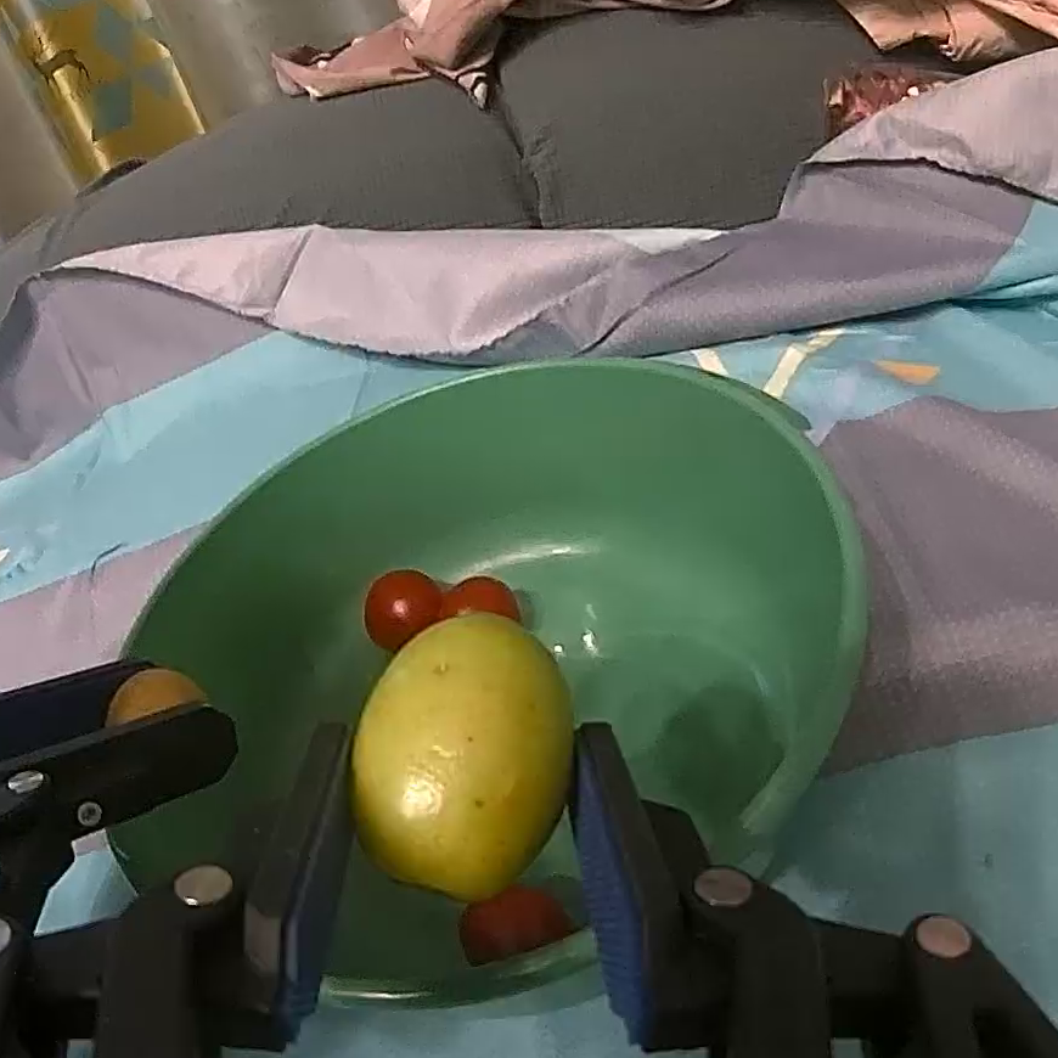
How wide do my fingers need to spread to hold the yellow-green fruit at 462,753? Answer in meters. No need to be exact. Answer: The true width of the yellow-green fruit at 462,753 is 0.03 m.
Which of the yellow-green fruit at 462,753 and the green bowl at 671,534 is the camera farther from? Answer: From the camera's viewpoint, the farther of the yellow-green fruit at 462,753 and the green bowl at 671,534 is the green bowl.
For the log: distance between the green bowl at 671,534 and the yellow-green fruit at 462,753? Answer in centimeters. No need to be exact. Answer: Straight-line distance, the green bowl at 671,534 to the yellow-green fruit at 462,753: 16 cm.
